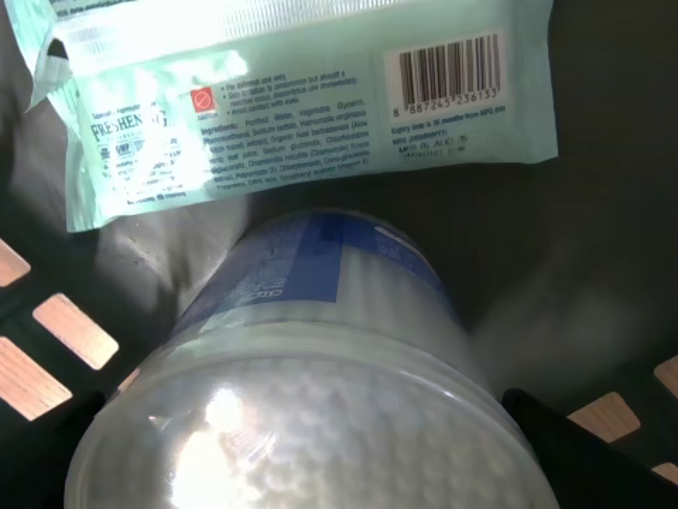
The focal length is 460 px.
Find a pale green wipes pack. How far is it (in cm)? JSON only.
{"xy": [226, 98], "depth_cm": 10.9}
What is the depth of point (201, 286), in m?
0.15
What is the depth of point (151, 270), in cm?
15.0
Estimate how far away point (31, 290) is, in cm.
13.3
